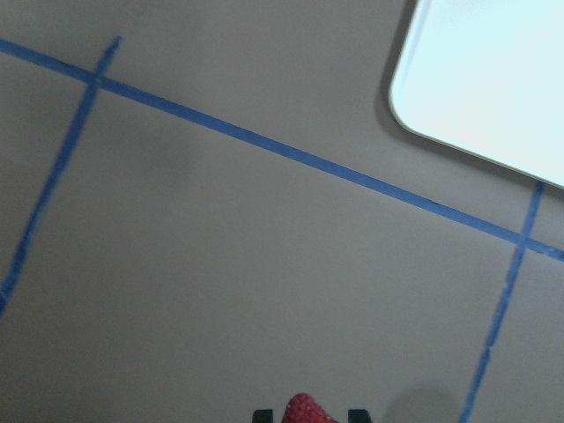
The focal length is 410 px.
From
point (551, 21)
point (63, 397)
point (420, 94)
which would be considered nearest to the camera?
point (63, 397)

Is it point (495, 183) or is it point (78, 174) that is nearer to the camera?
point (78, 174)

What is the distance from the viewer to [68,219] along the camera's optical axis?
0.32 m

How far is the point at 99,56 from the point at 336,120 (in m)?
0.20

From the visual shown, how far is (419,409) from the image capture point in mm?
362

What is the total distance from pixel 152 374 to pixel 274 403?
10.2cm

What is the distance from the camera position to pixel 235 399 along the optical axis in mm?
337

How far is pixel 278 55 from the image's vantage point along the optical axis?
0.35 metres

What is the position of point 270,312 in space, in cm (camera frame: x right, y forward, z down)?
(-1.0, 34.3, 8.2)

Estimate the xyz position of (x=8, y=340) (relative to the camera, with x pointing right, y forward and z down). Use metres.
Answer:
(-0.209, 0.310, 0.097)

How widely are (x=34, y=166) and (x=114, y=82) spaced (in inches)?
3.54

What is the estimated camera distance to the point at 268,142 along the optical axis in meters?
0.34

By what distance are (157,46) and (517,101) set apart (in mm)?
327

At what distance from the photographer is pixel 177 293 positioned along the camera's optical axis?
33.1 centimetres

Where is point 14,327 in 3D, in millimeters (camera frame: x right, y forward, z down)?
(-204, 311, 87)

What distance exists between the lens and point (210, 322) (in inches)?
13.18

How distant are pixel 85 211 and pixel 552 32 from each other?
454 mm

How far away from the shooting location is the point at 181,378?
330mm

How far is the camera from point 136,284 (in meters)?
0.33

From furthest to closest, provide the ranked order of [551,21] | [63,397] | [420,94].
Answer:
[551,21], [420,94], [63,397]

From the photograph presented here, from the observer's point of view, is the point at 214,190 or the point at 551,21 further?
the point at 551,21

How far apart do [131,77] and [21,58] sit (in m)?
0.08

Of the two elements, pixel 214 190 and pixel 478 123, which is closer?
pixel 214 190
